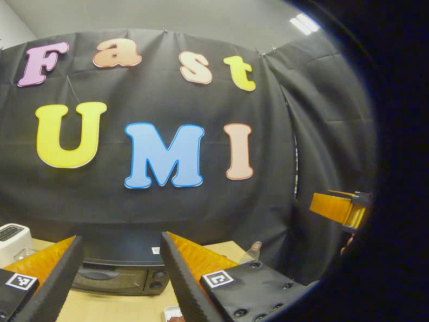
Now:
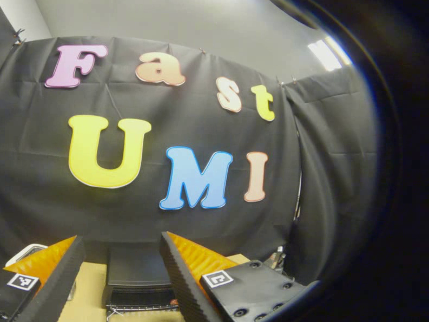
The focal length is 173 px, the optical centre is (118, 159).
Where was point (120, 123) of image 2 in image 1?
[78, 107]
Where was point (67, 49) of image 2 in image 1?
[35, 51]
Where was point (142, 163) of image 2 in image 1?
[99, 141]
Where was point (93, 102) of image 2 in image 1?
[57, 93]
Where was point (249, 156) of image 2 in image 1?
[227, 128]
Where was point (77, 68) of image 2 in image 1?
[43, 66]
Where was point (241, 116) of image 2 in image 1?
[212, 88]
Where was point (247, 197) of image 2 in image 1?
[230, 174]
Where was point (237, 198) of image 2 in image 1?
[217, 175]
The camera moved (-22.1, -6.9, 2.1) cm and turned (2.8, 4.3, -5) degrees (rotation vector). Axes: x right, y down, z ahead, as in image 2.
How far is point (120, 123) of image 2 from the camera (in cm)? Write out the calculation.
Match in image 1: (78, 107)
Lens distortion: too large to triangulate
Depth by eye ≈ 73.2 cm
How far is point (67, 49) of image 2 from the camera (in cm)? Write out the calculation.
Match in image 1: (35, 51)
Lens distortion: too large to triangulate
Depth by eye ≈ 76.6 cm
